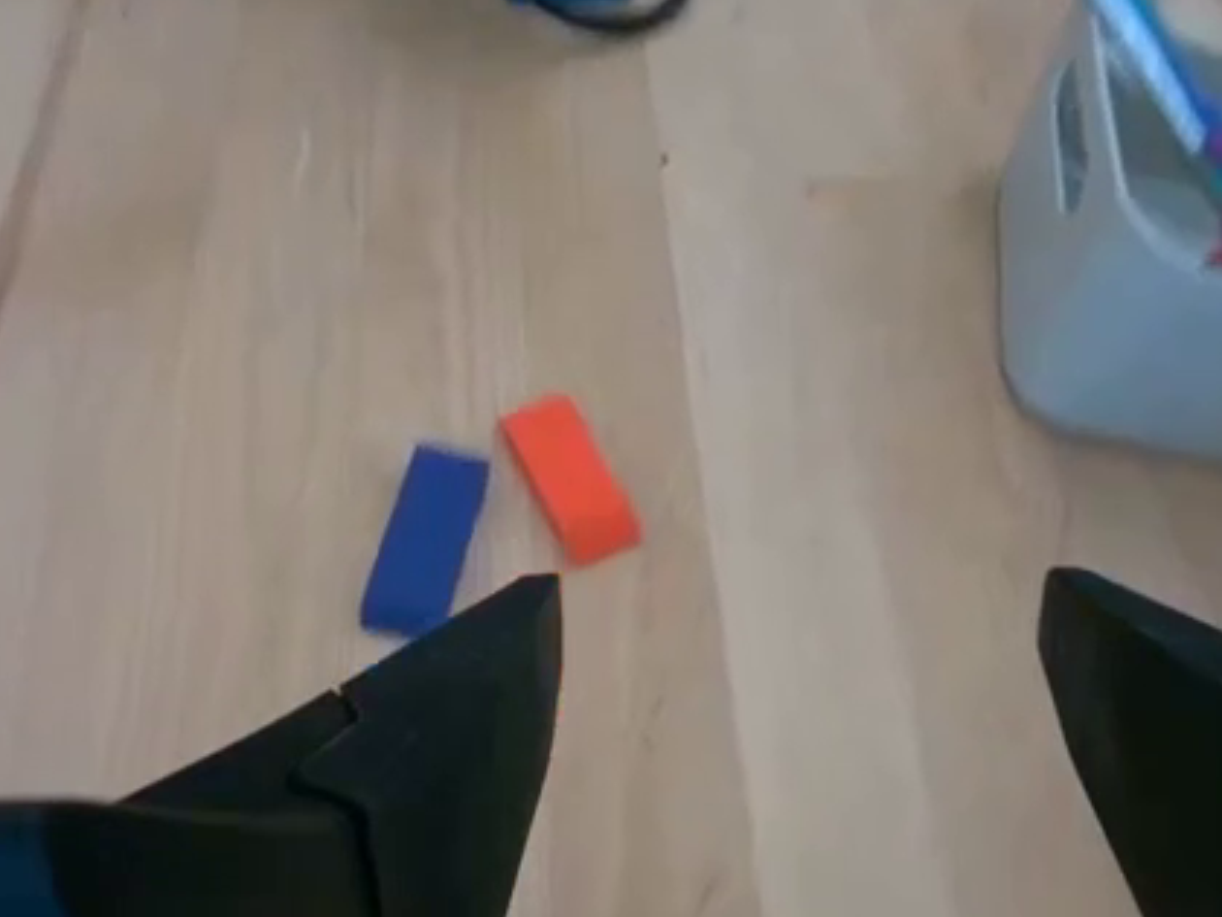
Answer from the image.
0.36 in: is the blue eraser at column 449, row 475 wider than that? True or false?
true
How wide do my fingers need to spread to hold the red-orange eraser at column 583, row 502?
0.7 in
